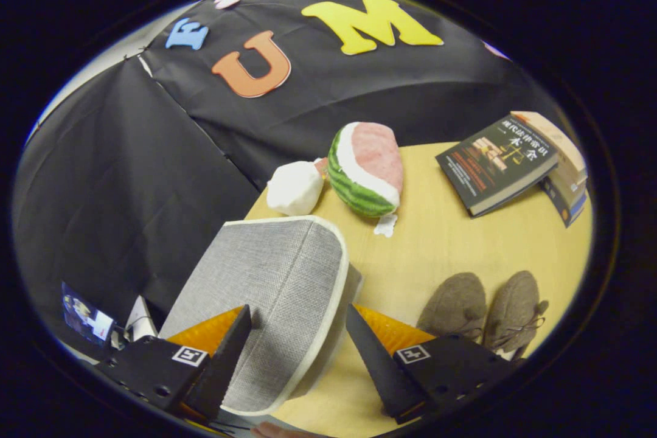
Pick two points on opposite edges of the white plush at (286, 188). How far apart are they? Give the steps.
Real span ~ 13.5 cm
Opposite edges: (267, 188), (322, 188)
Span in pixels = 322 - 267 = 55 px
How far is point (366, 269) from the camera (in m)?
0.30
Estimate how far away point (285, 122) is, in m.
0.66
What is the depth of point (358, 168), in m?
0.32
